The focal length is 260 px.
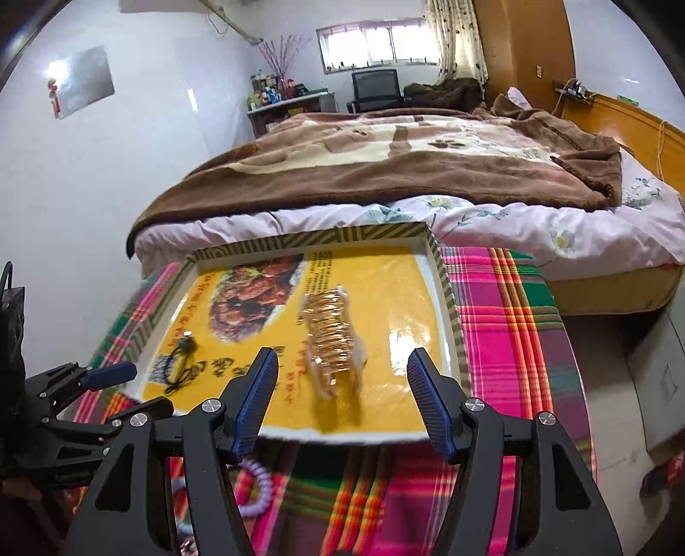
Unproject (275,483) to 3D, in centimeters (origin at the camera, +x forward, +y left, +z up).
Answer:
(14.5, 4.6, -13.9)

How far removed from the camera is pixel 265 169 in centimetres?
75.3

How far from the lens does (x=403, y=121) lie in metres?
1.229

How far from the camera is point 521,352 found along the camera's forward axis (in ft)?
0.595

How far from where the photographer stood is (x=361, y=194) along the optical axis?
533 millimetres

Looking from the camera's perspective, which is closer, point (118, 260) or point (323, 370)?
point (323, 370)

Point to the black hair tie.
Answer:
[182, 355]

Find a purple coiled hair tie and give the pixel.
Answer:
[255, 488]

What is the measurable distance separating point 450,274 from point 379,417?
0.166 metres

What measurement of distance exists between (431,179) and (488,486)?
0.614 m

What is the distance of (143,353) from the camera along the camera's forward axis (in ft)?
0.767

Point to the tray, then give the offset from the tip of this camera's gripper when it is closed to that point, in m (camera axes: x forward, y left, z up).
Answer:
(445, 300), offset (0.083, -0.089, 0.025)

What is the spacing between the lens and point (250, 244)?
32.7 cm

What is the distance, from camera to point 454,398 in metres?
0.079

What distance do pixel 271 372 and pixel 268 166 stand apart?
805 mm

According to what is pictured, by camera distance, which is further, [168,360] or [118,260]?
[118,260]

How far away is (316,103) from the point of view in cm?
194.7

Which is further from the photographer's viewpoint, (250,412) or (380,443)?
(380,443)

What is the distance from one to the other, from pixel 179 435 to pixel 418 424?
0.506 ft

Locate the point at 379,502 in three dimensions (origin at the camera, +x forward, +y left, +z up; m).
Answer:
(0.127, -0.025, -0.139)
